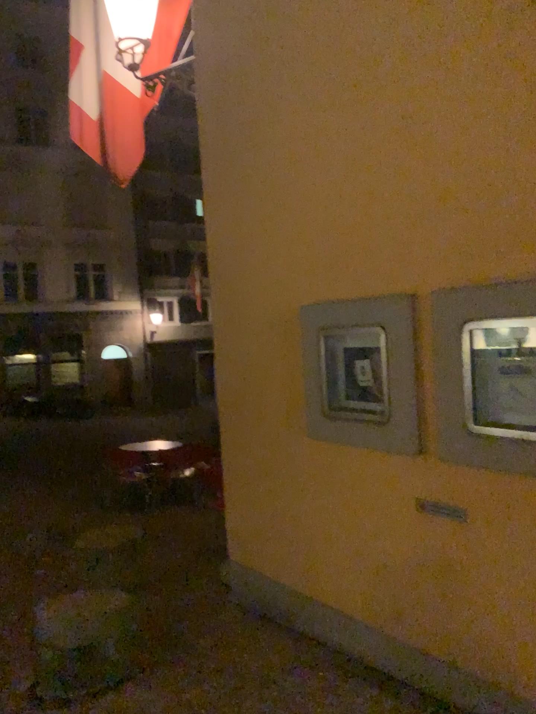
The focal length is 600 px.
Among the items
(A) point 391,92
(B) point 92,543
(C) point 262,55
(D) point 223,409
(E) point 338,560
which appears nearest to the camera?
(A) point 391,92

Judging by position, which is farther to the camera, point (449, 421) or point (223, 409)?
point (223, 409)

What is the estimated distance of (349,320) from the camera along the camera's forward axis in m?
2.85

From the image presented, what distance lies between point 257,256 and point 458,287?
139 centimetres

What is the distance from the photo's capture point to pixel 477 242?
2.32 m

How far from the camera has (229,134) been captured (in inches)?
141

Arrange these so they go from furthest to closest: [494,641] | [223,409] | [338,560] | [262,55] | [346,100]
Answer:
[223,409] > [262,55] > [338,560] > [346,100] > [494,641]

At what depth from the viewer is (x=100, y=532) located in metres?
4.52

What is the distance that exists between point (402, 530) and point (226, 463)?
1442 mm

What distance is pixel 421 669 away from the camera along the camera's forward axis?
2666 mm

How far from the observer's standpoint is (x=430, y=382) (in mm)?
2484

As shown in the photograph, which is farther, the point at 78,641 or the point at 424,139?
the point at 78,641

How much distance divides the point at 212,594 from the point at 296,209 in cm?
261

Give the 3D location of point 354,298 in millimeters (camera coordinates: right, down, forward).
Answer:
(421, -244, 2854)

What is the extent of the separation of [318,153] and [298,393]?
4.11ft

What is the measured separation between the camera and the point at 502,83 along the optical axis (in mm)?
2188

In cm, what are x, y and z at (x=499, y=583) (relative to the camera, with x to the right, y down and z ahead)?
(91, 92, 233)

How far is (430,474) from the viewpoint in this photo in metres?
2.56

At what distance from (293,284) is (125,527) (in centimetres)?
255

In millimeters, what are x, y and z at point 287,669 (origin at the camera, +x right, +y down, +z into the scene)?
(102, 1579, 2932)

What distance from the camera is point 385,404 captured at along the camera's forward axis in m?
2.67

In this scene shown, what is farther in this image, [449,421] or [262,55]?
[262,55]

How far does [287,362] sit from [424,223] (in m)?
1.14
